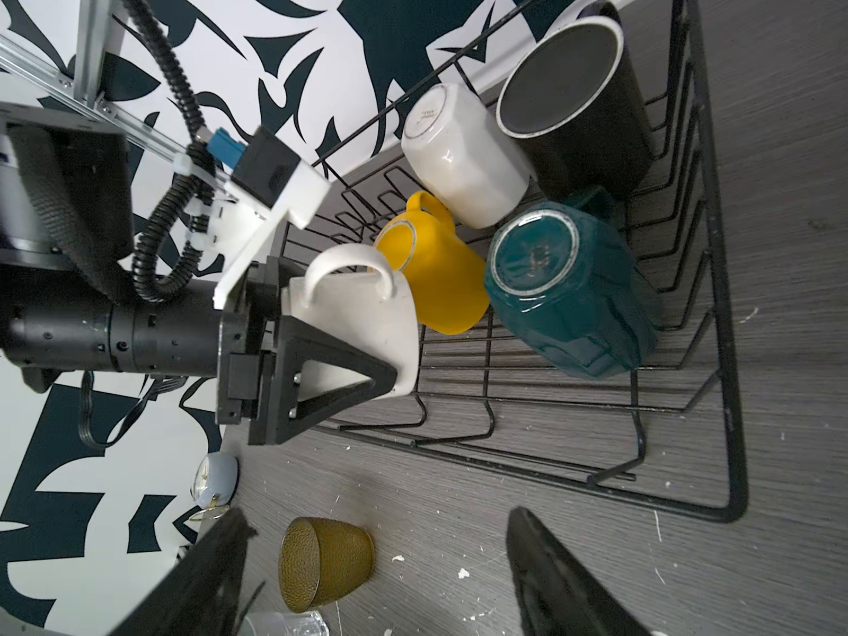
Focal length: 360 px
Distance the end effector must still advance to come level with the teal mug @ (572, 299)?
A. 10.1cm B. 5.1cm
A
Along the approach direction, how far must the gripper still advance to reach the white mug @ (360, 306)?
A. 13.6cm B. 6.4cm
A
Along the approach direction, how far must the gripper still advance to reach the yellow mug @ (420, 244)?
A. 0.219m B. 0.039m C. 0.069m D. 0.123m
A
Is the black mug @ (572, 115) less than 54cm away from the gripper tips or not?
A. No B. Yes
B
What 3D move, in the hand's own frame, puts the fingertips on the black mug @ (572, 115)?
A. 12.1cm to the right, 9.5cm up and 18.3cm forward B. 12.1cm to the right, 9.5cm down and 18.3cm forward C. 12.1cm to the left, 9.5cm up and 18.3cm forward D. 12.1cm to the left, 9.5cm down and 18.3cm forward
A
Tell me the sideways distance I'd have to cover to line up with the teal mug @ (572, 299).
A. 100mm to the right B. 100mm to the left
A
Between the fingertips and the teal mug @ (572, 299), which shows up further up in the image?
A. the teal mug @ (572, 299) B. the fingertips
A
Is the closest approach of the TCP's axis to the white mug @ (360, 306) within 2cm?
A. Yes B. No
A
